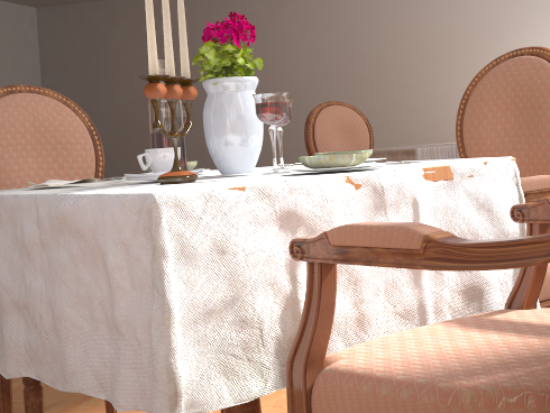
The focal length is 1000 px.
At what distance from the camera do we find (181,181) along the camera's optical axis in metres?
1.62

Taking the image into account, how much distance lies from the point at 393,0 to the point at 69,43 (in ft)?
23.1

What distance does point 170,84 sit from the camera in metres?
1.63

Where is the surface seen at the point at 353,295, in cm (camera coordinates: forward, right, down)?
(155, 12, 14)

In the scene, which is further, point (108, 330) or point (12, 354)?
point (12, 354)

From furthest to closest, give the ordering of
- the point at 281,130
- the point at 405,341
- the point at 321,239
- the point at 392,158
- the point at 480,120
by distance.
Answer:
the point at 392,158 > the point at 480,120 > the point at 281,130 > the point at 405,341 > the point at 321,239

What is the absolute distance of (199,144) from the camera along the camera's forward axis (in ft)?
67.4

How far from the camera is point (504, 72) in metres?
2.46

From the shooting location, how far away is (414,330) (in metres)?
1.53

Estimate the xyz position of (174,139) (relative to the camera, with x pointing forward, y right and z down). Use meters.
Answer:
(1.64, -0.16, -0.11)

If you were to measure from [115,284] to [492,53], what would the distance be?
705 inches

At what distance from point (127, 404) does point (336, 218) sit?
16.0 inches

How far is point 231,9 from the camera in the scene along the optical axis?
20.1 metres

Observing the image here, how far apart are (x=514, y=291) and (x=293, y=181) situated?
0.45m

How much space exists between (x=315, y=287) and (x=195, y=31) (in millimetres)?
19458

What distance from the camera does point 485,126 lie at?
2477mm

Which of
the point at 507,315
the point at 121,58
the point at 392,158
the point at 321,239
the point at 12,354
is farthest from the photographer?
the point at 121,58

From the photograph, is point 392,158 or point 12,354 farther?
point 392,158

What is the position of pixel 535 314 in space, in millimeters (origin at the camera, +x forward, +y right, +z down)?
(1572, 414, 172)

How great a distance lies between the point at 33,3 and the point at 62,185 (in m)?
19.9

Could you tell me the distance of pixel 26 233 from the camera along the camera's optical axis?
5.41ft

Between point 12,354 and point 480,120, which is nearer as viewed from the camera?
point 12,354

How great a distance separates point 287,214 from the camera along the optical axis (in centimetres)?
147
